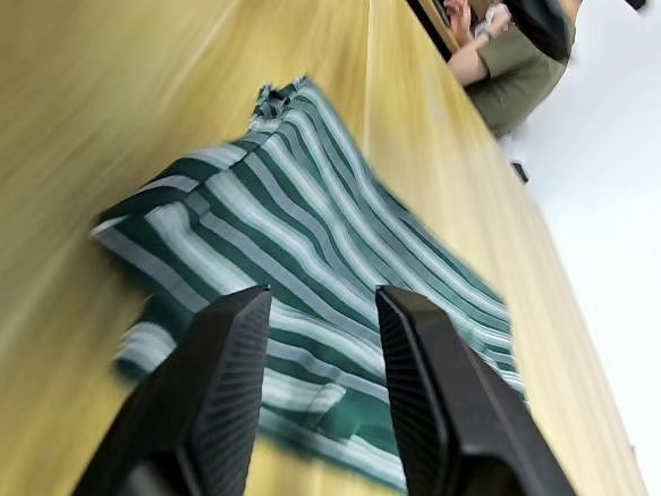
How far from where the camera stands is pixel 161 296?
0.126 meters

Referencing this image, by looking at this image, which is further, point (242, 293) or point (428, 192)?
point (428, 192)

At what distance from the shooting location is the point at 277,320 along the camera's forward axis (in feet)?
0.522

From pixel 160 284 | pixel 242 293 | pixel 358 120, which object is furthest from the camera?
pixel 358 120

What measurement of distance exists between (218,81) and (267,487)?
0.213 m

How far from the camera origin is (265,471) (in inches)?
5.11

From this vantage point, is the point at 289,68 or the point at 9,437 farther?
the point at 289,68

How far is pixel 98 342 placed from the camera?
0.110 metres

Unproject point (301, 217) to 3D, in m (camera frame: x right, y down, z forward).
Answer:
(-0.017, -0.017, 0.195)

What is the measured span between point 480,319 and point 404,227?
0.127 metres

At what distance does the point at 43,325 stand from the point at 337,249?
14.7cm

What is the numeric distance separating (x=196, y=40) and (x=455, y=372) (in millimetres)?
235

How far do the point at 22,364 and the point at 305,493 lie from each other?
0.111 metres

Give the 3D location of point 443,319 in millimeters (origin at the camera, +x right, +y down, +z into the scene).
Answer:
(24, 15, 73)

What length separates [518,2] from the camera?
214 mm

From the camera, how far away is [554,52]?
221 millimetres

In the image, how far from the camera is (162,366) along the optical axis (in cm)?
6.2

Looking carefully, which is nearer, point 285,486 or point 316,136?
point 285,486

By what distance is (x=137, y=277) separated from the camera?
12.5 centimetres

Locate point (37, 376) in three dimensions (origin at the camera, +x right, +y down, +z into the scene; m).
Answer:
(-0.084, 0.037, 0.096)

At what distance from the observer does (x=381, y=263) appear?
0.257 metres

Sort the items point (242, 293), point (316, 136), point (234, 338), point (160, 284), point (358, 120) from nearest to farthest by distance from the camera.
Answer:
point (234, 338) < point (242, 293) < point (160, 284) < point (316, 136) < point (358, 120)
